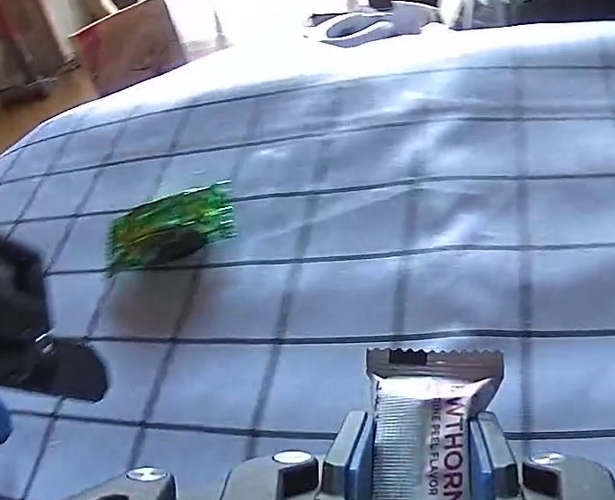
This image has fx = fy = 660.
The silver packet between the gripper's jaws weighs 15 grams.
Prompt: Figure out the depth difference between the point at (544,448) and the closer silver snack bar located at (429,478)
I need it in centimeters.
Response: about 4.8 cm

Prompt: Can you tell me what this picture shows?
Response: A gripper holds a silver wrapped packet above a white cloth with dark grid lines, where a shiny green wrapped item also lies.

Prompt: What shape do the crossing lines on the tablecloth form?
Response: Squares or rectangles

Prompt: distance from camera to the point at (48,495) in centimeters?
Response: about 20.5 cm

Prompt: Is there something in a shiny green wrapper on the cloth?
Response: Yes, a shiny green wrapped item is lying on the cloth.

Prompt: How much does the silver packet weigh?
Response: 15 grams

